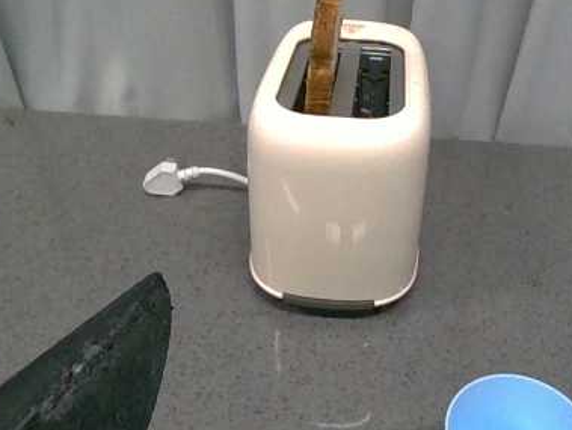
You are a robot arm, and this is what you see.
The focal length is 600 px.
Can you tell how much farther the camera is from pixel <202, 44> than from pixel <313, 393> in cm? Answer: 27.2 cm
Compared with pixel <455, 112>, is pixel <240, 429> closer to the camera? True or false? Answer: true
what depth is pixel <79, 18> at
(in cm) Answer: 70.6 cm
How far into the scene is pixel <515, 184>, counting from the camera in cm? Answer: 61.5 cm
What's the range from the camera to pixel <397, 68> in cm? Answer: 46.1 cm
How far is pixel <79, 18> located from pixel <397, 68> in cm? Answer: 41.8 cm
